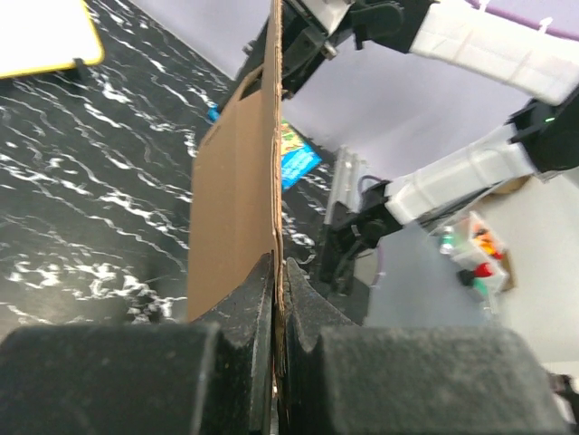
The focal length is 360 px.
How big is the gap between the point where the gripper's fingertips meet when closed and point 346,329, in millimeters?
116

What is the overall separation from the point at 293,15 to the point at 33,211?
35.1 centimetres

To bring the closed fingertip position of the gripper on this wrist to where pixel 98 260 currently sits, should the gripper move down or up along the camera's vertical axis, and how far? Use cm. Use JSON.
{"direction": "down", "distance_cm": 2.9}

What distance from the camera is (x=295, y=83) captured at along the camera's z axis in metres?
0.389

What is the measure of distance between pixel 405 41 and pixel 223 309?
0.399m

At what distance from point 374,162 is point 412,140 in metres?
0.104

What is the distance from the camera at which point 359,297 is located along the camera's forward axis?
2.098 ft

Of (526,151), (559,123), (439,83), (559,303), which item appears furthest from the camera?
(559,303)

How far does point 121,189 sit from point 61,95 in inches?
6.41

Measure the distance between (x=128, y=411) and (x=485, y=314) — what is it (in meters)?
1.020

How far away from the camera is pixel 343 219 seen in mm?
712

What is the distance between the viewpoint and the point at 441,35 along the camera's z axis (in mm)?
381

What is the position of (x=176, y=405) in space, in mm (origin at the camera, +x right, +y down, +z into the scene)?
(-9, 15, 29)

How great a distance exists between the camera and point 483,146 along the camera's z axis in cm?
47.0

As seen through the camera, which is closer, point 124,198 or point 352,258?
point 124,198

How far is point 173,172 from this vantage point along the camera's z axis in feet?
1.760

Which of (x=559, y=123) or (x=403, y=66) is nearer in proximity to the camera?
(x=559, y=123)

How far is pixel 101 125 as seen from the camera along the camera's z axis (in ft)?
1.650

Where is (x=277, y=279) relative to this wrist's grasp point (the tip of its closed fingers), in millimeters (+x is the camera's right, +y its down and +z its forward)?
(0, 1, -31)

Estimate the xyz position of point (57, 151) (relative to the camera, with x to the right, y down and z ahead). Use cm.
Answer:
(-28.7, -8.7, 44.7)

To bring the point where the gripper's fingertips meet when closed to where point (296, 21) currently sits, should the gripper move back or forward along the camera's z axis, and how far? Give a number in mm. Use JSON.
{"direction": "forward", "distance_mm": 187}

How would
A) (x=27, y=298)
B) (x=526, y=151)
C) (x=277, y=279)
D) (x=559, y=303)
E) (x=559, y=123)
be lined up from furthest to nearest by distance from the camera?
(x=559, y=303) → (x=526, y=151) → (x=559, y=123) → (x=27, y=298) → (x=277, y=279)

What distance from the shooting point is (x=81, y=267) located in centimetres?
39.8

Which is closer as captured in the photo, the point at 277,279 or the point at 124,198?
the point at 277,279

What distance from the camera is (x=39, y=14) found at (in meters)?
0.457

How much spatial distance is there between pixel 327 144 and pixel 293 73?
1.660ft

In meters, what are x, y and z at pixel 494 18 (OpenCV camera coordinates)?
(0.225, -0.213, 0.372)
